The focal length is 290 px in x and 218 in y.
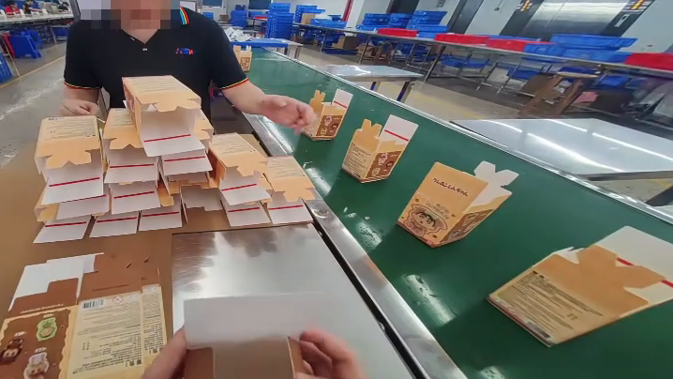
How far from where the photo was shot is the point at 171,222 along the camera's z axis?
0.434 metres

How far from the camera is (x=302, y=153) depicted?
83.7 centimetres

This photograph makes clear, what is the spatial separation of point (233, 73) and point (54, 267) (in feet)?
2.634

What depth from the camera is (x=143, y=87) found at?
0.293 metres

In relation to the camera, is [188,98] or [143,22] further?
[143,22]

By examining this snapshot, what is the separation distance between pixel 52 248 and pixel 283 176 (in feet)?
1.305

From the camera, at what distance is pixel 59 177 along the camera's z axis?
11.43 inches

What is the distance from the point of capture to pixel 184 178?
0.457 m

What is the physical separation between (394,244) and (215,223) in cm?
34.4

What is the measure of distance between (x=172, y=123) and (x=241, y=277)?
0.976 feet

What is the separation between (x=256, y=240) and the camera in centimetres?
47.2

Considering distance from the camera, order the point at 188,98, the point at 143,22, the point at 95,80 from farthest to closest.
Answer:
the point at 95,80, the point at 143,22, the point at 188,98

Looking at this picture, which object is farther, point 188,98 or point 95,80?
point 95,80

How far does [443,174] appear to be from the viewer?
1.627 ft

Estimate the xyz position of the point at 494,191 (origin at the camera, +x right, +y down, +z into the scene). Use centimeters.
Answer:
(21.1, 0.0, 53.3)

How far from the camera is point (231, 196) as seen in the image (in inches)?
17.87

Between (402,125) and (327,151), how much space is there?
0.274 meters

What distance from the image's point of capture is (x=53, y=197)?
266mm

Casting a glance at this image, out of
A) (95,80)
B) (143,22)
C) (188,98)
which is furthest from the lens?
(95,80)

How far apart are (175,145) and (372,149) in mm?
420

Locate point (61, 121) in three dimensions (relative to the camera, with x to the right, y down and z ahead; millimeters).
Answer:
(-363, -118, 289)

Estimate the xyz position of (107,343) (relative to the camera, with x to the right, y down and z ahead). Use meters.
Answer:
(-0.223, 0.208, 0.252)
